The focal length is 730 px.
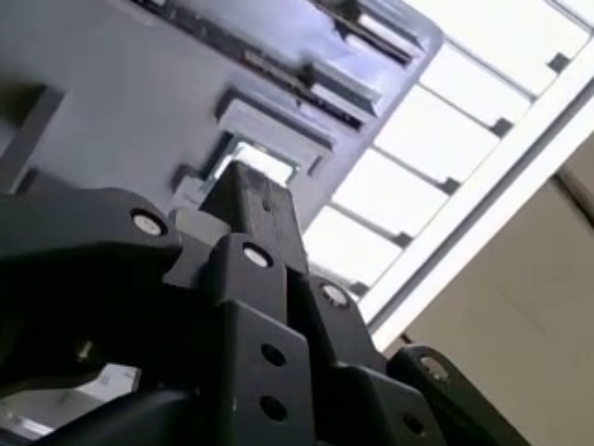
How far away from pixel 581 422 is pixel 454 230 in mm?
1417

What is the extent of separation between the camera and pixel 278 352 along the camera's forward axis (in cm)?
9.4

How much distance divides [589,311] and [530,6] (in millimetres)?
1261

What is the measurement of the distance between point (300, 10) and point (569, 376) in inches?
56.22

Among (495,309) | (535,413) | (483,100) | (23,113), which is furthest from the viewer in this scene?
(535,413)

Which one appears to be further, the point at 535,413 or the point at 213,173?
the point at 535,413

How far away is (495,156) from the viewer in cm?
39.1

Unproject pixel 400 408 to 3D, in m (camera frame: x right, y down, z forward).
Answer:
(0.013, 0.024, 0.096)

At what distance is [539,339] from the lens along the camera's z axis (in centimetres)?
152.0

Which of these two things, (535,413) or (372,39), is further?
(535,413)

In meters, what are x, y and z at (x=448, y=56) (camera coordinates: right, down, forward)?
(0.072, -0.079, 0.360)

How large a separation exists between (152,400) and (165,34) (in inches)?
10.75

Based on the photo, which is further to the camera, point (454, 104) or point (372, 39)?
point (454, 104)

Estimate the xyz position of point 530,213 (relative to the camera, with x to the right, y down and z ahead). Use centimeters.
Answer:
(41.2, -1.6, 135.5)

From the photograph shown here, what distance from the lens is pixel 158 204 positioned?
377 mm

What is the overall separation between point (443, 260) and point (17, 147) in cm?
23.9

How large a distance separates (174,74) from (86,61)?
0.042m

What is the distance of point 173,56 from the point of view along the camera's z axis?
0.338m

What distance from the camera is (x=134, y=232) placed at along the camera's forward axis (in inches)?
4.12

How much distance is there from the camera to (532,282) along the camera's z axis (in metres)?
1.440

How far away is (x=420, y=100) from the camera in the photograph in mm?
369

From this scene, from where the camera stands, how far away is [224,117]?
1.127 ft

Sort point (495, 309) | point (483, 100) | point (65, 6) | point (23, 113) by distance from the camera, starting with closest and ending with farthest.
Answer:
point (65, 6)
point (23, 113)
point (483, 100)
point (495, 309)
